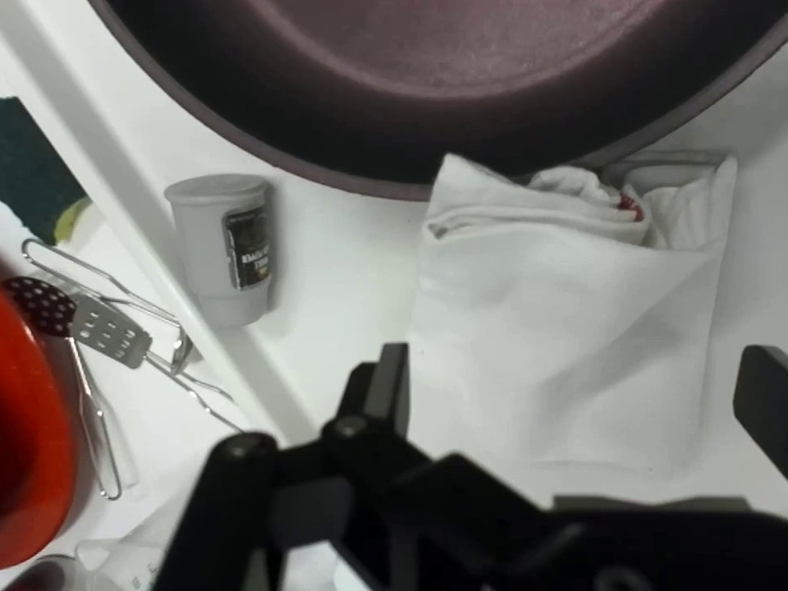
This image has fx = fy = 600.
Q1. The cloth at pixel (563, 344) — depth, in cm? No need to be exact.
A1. ~22 cm

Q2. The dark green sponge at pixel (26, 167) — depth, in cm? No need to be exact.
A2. ~32 cm

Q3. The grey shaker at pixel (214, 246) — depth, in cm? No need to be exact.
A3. ~28 cm

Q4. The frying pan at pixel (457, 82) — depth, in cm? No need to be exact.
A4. ~27 cm

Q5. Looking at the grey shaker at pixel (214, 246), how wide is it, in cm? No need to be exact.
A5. ~4 cm

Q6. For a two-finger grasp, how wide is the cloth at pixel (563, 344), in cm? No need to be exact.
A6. ~13 cm

